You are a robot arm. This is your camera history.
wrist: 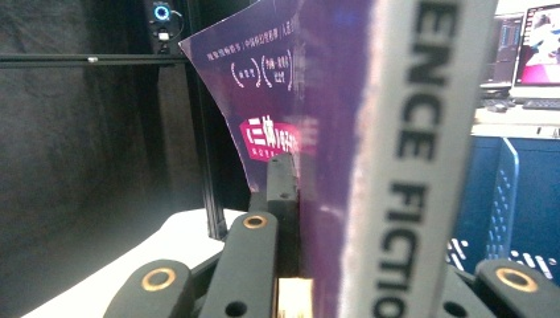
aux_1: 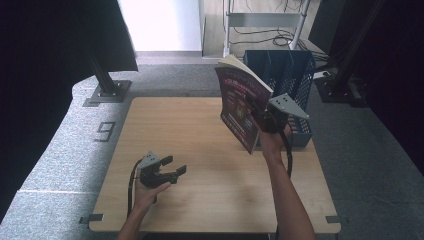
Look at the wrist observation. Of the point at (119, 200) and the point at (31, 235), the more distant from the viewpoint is the point at (119, 200).
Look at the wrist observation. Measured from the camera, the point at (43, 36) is 101.1 cm away.
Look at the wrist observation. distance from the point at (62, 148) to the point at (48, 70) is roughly 28.5 cm
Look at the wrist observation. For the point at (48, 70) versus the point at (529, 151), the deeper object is the point at (48, 70).
